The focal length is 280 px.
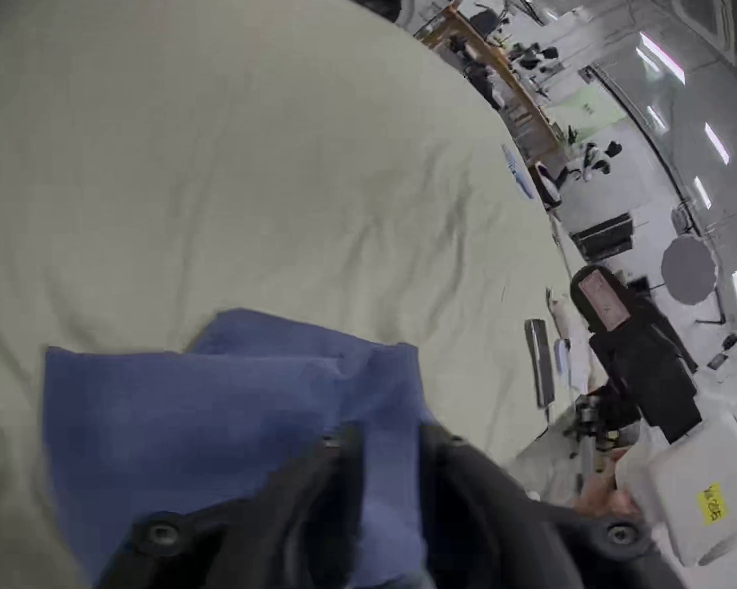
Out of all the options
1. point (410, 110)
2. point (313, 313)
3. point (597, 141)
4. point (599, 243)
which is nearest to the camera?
point (313, 313)

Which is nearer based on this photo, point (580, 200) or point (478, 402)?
point (478, 402)

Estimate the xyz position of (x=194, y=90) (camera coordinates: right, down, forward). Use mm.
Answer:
(-160, -183, 183)

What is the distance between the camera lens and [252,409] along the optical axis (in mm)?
145

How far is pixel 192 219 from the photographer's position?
16.6cm

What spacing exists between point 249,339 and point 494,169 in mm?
663

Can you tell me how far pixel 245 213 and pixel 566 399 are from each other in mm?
655

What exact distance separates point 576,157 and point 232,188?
14.652 ft

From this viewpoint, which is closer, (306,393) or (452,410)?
(306,393)

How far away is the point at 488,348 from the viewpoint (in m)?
0.346

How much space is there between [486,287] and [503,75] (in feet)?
5.460

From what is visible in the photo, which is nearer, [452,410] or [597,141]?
[452,410]

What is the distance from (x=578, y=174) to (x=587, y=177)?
0.228 metres

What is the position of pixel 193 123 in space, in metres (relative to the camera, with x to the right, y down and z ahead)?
(-0.145, -0.138, 0.178)

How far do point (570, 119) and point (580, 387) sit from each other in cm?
522.3

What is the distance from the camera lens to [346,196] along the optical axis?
26.3 cm

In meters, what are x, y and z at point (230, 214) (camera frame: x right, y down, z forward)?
(-0.099, -0.057, 0.185)

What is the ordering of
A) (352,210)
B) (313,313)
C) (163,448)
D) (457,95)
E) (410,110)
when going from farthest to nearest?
(457,95) > (410,110) > (352,210) > (313,313) > (163,448)

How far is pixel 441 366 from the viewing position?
279 millimetres

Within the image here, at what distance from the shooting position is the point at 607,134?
9.985 feet

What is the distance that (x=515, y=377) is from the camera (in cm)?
37.3

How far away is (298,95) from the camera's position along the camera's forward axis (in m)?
0.262

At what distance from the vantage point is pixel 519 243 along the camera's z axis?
1.780ft
